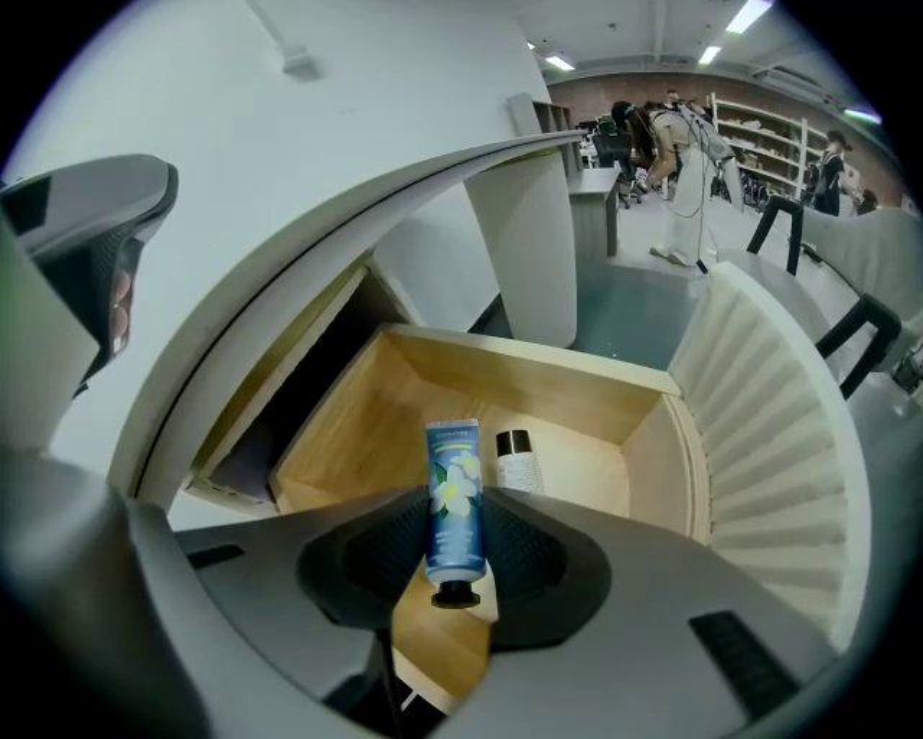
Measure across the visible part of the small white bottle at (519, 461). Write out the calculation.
Actual span ≈ 3.5 cm
Endpoints: (496, 461), (537, 461)
Apparent span = 537 − 496 = 41 px
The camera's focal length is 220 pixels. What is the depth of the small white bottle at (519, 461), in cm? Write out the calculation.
Distance = focal length × actual span / apparent span = 220 × 3.5 / 41 = 18.8 cm
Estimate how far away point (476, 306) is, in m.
1.03
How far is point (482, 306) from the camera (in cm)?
106.3
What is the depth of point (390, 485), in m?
0.24
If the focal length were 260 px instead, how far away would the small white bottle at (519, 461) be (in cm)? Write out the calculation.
Distance = focal length × actual span / apparent span = 260 × 3.5 / 41 = 22.2 cm
